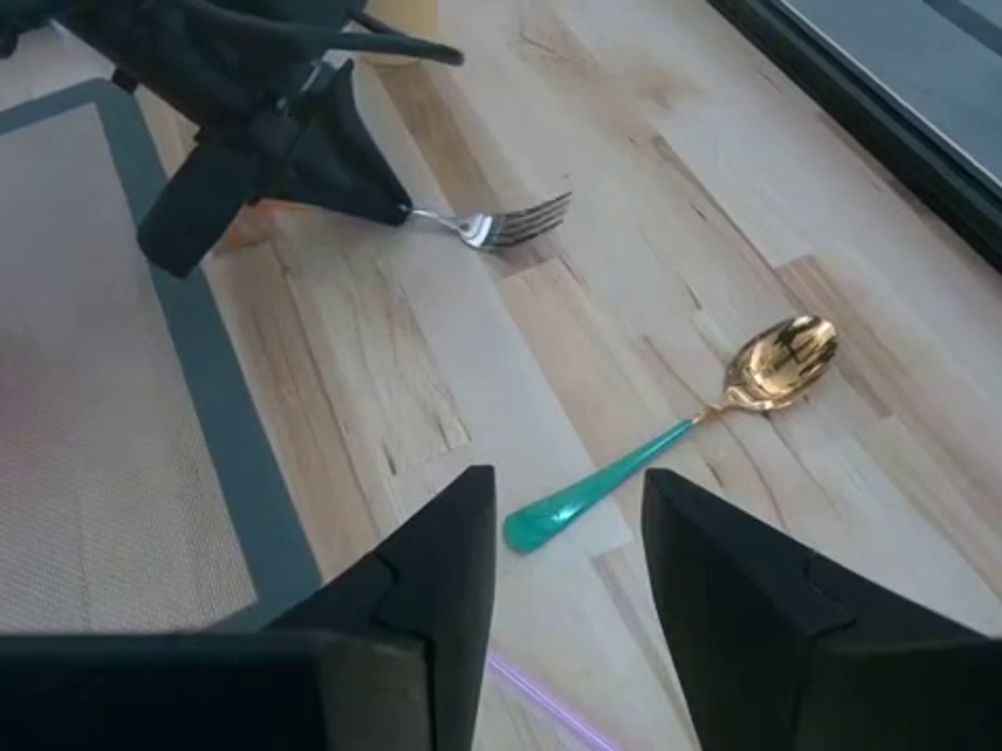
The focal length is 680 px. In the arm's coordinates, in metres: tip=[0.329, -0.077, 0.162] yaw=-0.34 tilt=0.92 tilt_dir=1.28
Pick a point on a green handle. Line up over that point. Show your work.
Green handle: pixel (566, 505)
Spot straight below the gripper: (566, 666)
Offset right in the image ≈ 0.003 m
Offset up in the image ≈ 0.061 m
Image right, in the arm's axes = (cos(yaw), sin(yaw)) = (cos(-0.34), sin(-0.34)) = (0.943, -0.333)
Image up, in the arm's axes = (-sin(yaw), cos(yaw)) = (0.333, 0.943)
Move = offset right · image right + offset up · image up = 0.003 · (0.943, -0.333) + 0.061 · (0.333, 0.943) = (0.023, 0.057) m
Target = tip + move = (0.329, -0.077) + (0.023, 0.057) = (0.352, -0.020) m
Distance to move = √(0.023² + 0.057²) = 0.061 m
Lined up before the move (within 0.02 m)? 0.061 ≥ 0.02, so no
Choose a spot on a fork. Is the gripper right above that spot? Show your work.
Fork: pixel (504, 220)
Spot straight below the gripper: (566, 666)
Offset right in the image ≈ -0.023 m
Offset up in the image ≈ 0.222 m
Image right, in the arm's axes = (cos(yaw), sin(yaw)) = (cos(-0.34), sin(-0.34)) = (0.943, -0.333)
Image up, in the arm's axes = (-sin(yaw), cos(yaw)) = (0.333, 0.943)
Move = offset right · image right + offset up · image up = -0.023 · (0.943, -0.333) + 0.222 · (0.333, 0.943) = (0.052, 0.217) m
Target = tip + move = (0.329, -0.077) + (0.052, 0.217) = (0.381, 0.140) m
Distance to move = √(0.052² + 0.217²) = 0.223 m
Lined up (within 0.02 m)? 0.223 ≥ 0.02, so no
